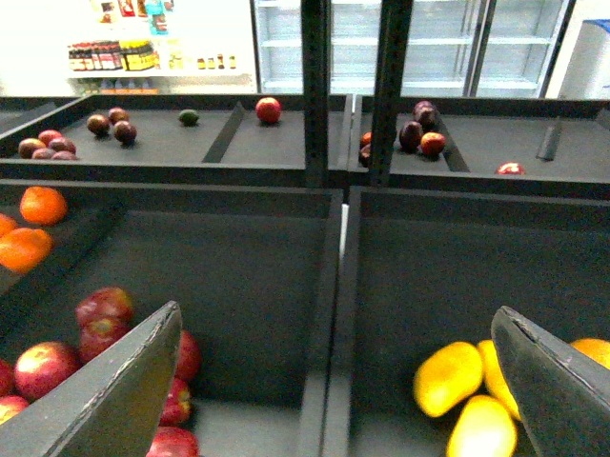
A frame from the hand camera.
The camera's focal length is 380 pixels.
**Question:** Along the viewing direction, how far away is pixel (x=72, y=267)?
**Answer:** Somewhere near 31.2 in.

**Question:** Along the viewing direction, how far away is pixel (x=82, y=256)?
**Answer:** Somewhere near 32.1 in.

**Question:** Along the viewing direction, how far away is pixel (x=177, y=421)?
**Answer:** Somewhere near 18.2 in.

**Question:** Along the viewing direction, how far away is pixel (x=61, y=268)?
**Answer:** Somewhere near 30.3 in.

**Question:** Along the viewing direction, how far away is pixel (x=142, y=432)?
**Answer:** Somewhere near 3.2 in.

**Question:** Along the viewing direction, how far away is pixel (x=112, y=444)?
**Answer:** Somewhere near 2.8 in.

